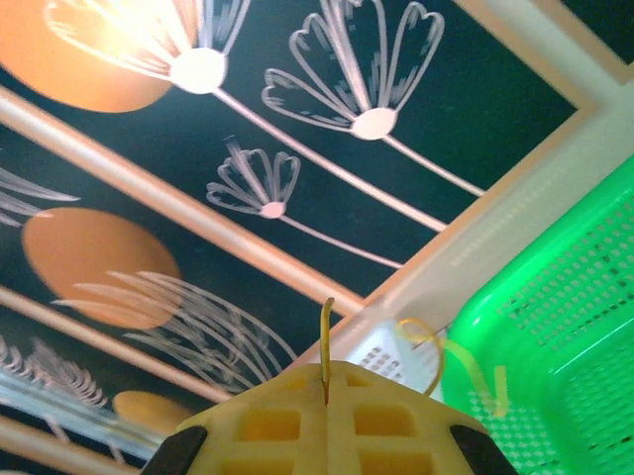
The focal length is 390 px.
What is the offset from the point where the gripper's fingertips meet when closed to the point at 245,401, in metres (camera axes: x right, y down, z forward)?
(-0.015, -0.005, -0.020)

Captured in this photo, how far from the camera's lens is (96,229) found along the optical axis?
1.645ft

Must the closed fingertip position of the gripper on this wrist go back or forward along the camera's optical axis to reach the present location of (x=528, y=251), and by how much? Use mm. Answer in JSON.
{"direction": "forward", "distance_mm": 224}

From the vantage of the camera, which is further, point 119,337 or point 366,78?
point 119,337

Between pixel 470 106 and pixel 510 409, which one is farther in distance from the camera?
pixel 470 106

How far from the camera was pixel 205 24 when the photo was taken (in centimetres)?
33.8

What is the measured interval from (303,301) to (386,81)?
0.982 ft

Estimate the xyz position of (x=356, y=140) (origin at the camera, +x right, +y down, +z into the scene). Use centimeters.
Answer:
(3.9, -10.0, 38.3)

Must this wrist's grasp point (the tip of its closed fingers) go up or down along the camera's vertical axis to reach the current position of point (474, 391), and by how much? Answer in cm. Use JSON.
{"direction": "down", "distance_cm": 8.9}

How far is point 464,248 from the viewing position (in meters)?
0.438

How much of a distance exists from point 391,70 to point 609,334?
28.6 cm

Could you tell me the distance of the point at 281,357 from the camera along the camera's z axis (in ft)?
2.007

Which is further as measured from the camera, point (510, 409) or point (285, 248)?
point (285, 248)

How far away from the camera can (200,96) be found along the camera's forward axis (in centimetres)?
37.7

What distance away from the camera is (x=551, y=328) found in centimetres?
33.1

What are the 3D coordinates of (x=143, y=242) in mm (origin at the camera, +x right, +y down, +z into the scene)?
(-225, 2, 506)

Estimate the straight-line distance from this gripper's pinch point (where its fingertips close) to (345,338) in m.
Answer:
0.470

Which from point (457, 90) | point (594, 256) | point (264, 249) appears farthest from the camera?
point (264, 249)

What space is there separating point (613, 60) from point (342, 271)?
328 millimetres

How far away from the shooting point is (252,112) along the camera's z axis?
380 millimetres

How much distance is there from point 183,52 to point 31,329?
22.77 inches

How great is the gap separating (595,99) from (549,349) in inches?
8.61

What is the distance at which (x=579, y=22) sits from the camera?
0.985 ft

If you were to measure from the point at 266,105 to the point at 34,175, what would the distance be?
0.308 meters

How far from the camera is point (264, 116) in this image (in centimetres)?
38.1

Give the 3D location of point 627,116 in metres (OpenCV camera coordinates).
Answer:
(0.267, -0.108, 0.333)

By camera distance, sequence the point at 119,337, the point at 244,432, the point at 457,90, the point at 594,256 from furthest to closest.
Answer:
1. the point at 119,337
2. the point at 457,90
3. the point at 594,256
4. the point at 244,432
